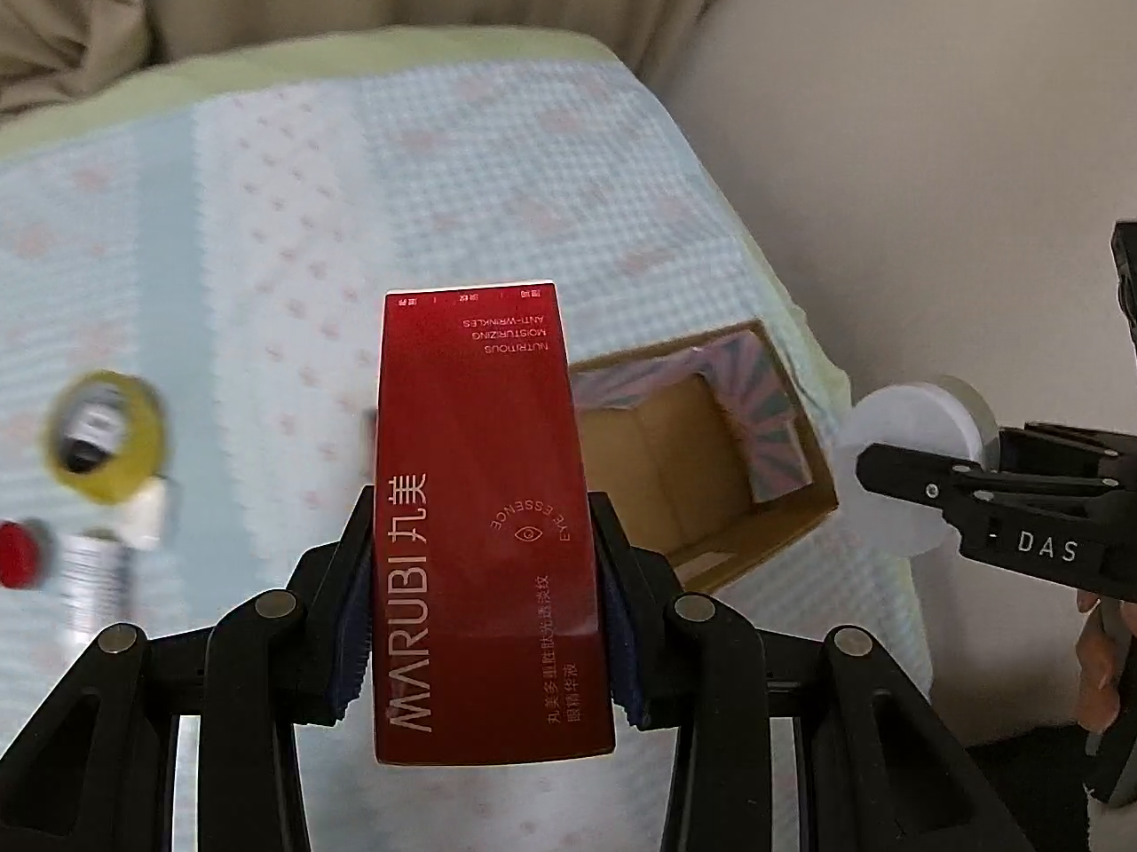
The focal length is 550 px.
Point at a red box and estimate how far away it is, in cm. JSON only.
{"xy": [488, 646], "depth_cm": 7.9}
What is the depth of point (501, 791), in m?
0.313
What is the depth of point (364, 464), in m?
0.401
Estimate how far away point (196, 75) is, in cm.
52.5
